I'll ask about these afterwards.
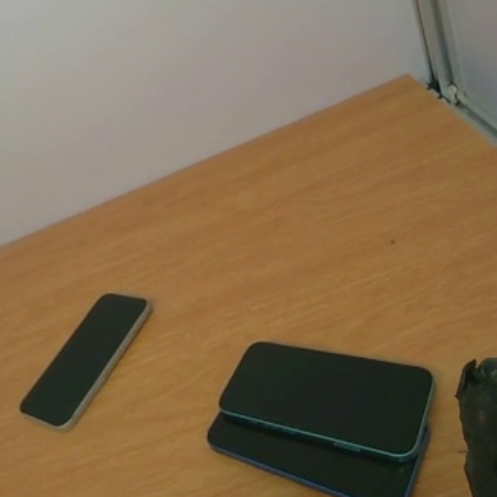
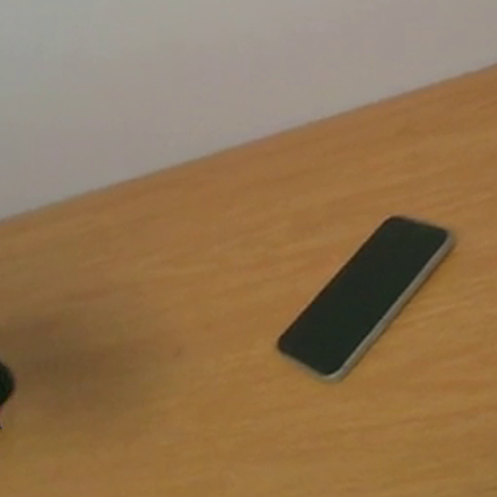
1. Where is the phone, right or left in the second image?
right
